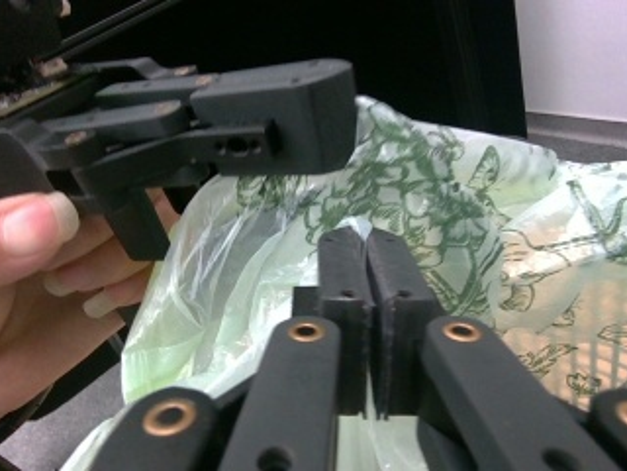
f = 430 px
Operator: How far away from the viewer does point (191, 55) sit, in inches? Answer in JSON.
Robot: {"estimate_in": 46.0}
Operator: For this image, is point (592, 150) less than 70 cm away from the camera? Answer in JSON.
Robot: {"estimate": false}
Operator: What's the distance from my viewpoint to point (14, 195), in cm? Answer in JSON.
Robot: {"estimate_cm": 11.5}
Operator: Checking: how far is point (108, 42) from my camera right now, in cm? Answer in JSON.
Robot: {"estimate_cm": 105.0}
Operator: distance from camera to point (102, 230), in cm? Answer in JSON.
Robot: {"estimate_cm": 14.1}
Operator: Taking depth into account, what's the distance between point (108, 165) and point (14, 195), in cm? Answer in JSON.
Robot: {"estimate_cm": 3.3}
